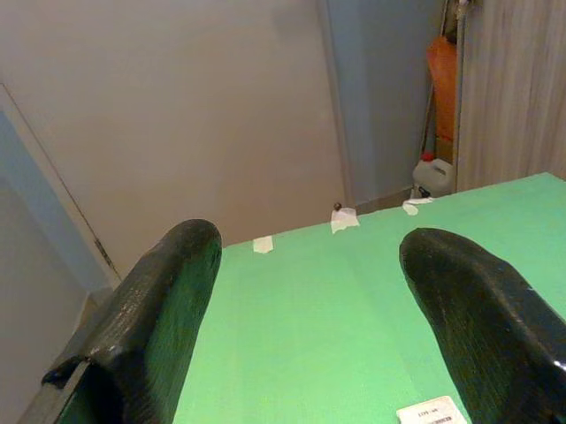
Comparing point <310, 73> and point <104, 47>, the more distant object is point <310, 73>.
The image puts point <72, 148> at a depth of 97.9 cm.
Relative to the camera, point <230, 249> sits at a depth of 59.7 cm.
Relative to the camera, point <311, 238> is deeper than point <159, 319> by 50.6 cm.
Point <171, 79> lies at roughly 95.2 cm from the camera.
